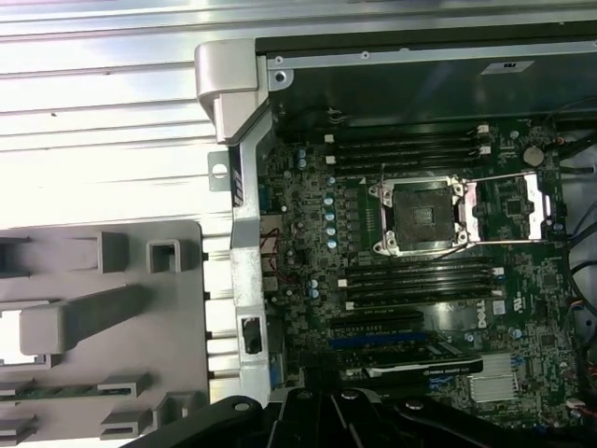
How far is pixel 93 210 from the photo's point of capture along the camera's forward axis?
0.372 m

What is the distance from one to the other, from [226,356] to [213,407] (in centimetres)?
28.0

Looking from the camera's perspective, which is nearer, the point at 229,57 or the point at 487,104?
the point at 229,57

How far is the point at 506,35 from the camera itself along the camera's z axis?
0.702ft

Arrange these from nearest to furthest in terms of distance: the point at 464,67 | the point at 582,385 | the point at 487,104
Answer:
the point at 464,67 < the point at 487,104 < the point at 582,385

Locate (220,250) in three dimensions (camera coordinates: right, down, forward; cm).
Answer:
(-7.9, 2.2, 37.4)

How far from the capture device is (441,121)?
36.2 cm

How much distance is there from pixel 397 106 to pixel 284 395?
0.889 feet

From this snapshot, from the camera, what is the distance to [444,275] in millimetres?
358

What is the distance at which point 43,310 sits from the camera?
226mm

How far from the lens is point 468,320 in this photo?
14.12 inches

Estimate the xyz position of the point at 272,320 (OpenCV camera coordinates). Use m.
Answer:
(-0.023, 0.082, 0.330)

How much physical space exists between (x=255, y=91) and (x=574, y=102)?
0.304 meters

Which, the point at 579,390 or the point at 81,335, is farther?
the point at 579,390

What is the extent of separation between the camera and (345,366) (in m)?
0.293

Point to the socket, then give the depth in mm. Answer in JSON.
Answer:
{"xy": [419, 213], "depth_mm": 359}

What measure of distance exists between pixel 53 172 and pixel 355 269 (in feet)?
1.053

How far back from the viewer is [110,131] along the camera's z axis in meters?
0.376
